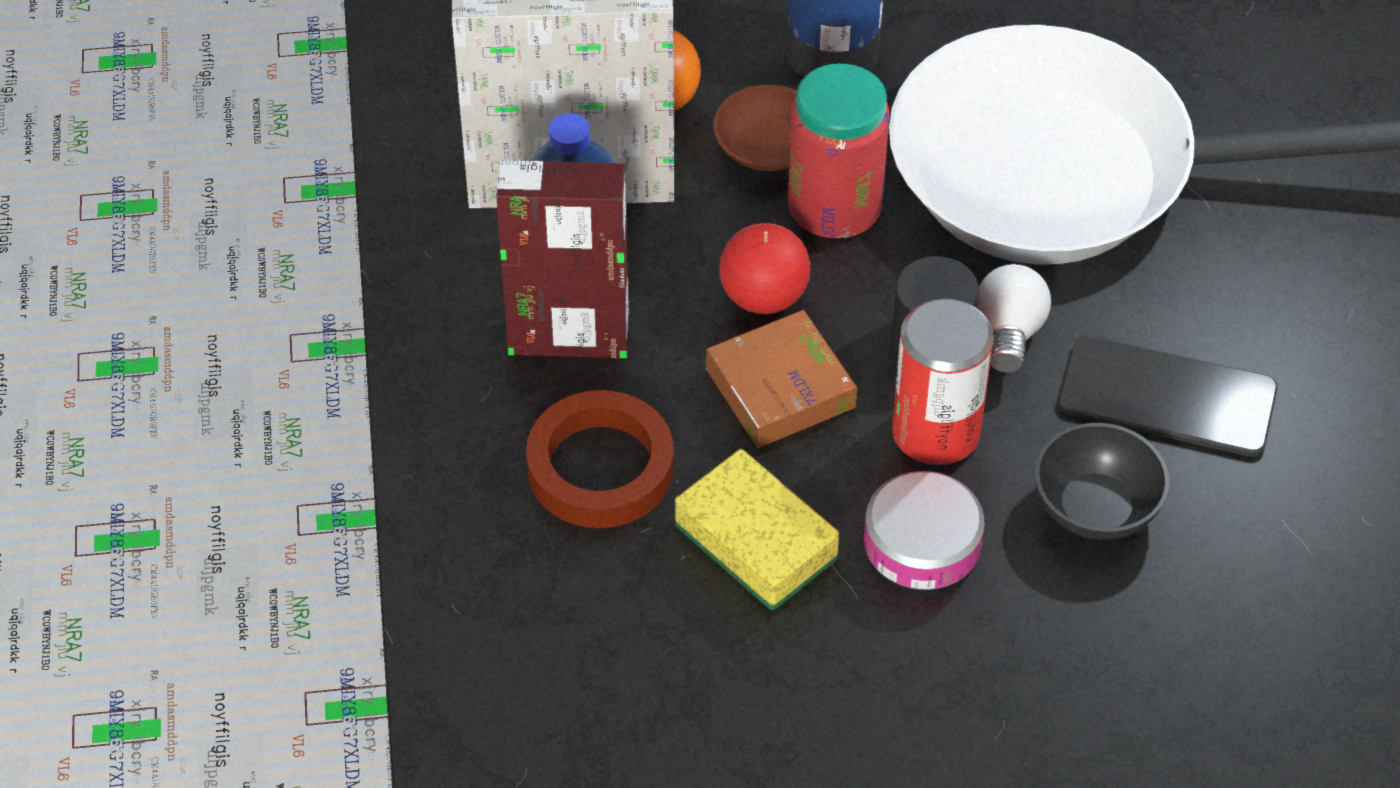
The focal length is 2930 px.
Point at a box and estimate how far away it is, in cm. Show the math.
Pixel: (566, 74)
Opposite edges: (460, 104), (673, 101)
Apparent size = √((673 - 460)² + (104 - 101)²) = 213 px
Real size ≈ 16.2 cm
Depth = focal length · real size / apparent size = 2930 · 16.2 / 213 = 222.8 cm
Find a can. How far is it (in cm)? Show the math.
Pixel: (941, 381)
Opposite edges: (897, 377), (986, 386)
Apparent size = √((986 - 897)² + (386 - 377)²) = 89 px
Real size ≈ 6.4 cm
Depth = focal length · real size / apparent size = 2930 · 6.4 / 89 = 210.7 cm
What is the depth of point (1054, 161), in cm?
234.7
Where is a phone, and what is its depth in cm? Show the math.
Pixel: (1169, 395)
Opposite edges: (1067, 372), (1270, 418)
Apparent size = √((1270 - 1067)² + (418 - 372)²) = 208 px
Real size ≈ 15.4 cm
Depth = focal length · real size / apparent size = 2930 · 15.4 / 208 = 216.9 cm
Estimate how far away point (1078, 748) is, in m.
2.024
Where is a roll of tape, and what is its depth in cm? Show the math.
Pixel: (608, 501)
Opposite edges: (527, 465), (673, 452)
Apparent size = √((673 - 527)² + (465 - 452)²) = 147 px
Real size ≈ 10.7 cm
Depth = focal length · real size / apparent size = 2930 · 10.7 / 147 = 213.3 cm
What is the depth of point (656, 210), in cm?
231.9
